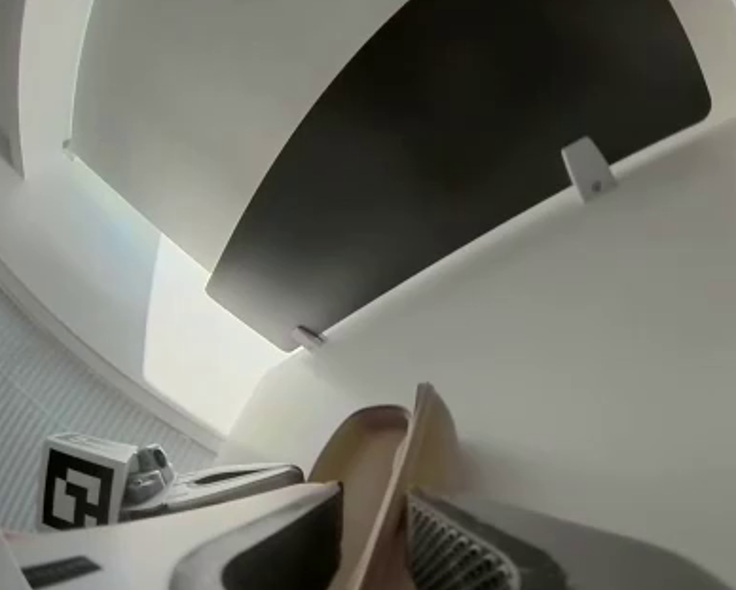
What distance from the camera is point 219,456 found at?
2.036 feet

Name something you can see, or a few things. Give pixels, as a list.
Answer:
- raised lid [370,539]

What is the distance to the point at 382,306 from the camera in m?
0.467

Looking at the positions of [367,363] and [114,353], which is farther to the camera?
[114,353]

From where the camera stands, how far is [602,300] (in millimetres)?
174

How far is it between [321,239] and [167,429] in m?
0.643

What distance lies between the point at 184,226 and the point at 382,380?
743mm

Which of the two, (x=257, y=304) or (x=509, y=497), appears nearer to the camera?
(x=509, y=497)

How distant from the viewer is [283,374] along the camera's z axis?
641 millimetres

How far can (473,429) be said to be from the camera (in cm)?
18.6

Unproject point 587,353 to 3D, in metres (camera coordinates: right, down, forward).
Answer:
(0.145, 0.035, 0.158)

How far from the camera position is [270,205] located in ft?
1.283

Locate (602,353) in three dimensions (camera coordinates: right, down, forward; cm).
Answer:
(15.0, 3.3, 14.9)

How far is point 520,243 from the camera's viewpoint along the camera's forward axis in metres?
0.299

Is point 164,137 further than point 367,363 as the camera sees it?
Yes

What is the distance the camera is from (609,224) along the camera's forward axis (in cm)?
21.3

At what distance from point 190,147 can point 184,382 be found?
0.594 meters

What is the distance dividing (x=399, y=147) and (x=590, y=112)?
19.5 centimetres
